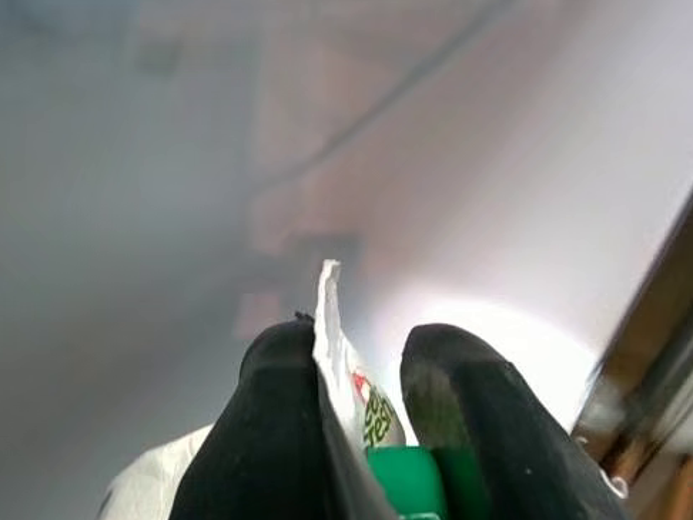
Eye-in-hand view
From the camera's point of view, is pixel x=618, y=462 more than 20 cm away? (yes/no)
Yes.
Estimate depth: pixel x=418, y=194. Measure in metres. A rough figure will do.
0.31 m.
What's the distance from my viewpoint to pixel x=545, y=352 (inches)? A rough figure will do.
12 in.
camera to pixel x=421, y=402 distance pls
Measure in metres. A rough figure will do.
0.08 m.
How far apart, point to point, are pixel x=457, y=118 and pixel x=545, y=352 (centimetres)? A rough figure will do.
13 cm.
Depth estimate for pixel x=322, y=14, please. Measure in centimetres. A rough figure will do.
27 cm.
